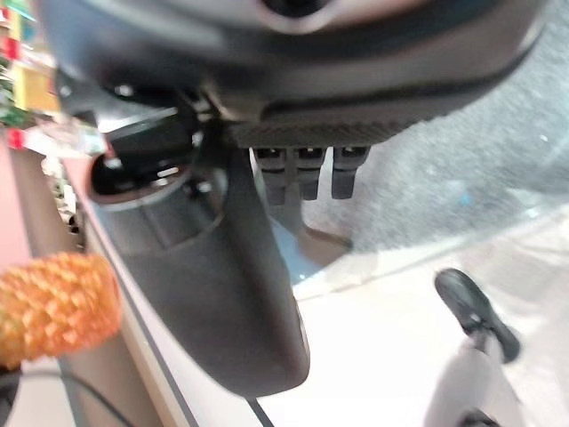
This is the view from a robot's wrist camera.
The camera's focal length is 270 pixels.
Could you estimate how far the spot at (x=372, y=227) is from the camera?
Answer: Close to 59.3 cm.
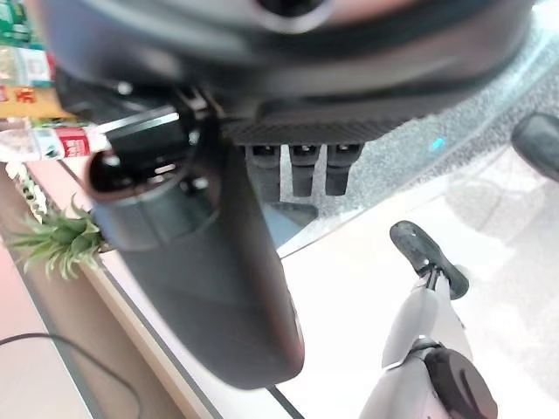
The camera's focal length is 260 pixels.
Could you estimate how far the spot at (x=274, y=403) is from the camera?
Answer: Close to 91.6 cm.
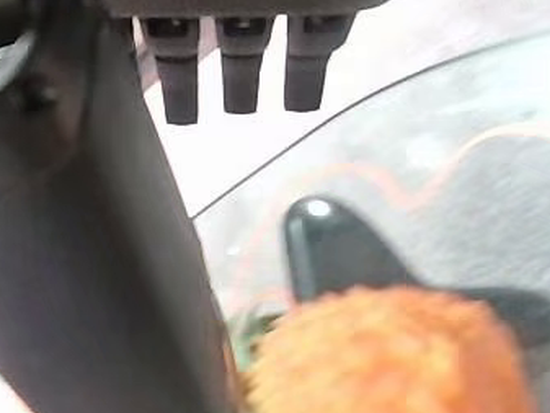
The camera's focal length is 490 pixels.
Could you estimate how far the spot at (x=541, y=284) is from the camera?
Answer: Close to 24.1 cm.
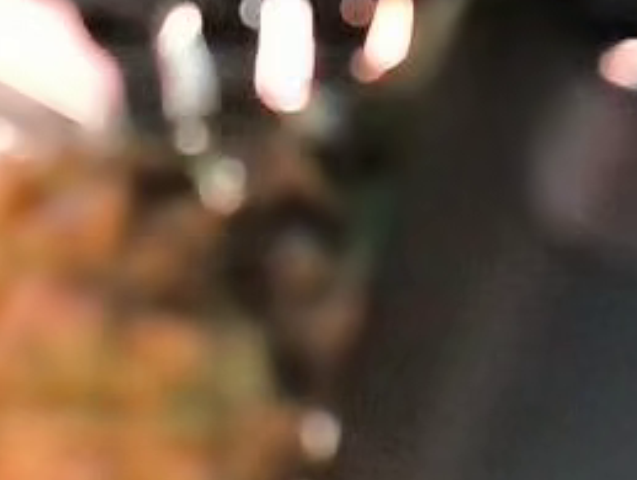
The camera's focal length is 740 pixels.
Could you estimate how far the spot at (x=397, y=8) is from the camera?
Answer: Close to 7.6 cm.
